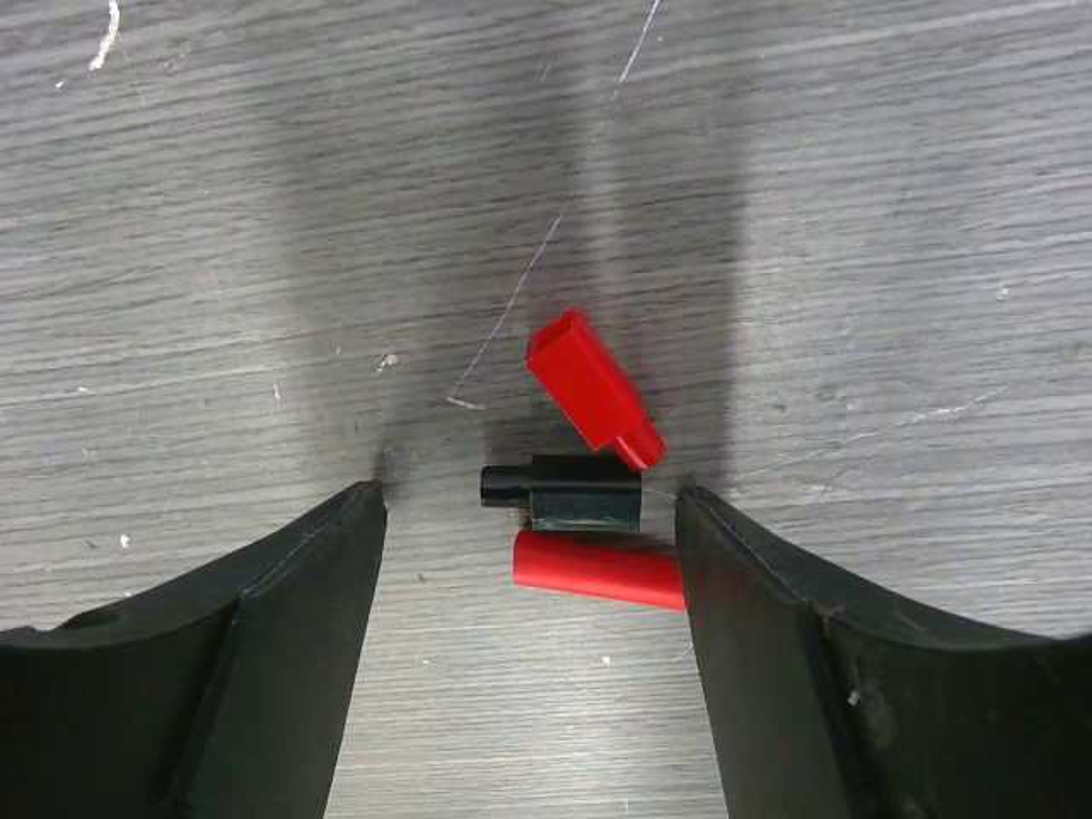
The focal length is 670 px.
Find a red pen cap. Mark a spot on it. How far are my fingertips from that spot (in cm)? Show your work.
Where the fingertips would meet: pixel (527, 497), depth ≈ 14.9 cm
Red pen cap: pixel (570, 362), depth ≈ 12.3 cm
Ahead = object depth - fingertip depth = 12.3 - 14.9 = -2.6 cm
Right of the fingertips ≈ 0.8 cm
Down from the fingertips ≈ -2.8 cm
Distance = sqrt(ahead^2 + right^2 + down^2) = sqrt((-2.6)^2 + 0.8^2 + (-2.8)^2) = 3.9 cm
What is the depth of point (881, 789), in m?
0.066
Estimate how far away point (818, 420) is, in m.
0.139
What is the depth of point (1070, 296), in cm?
12.5
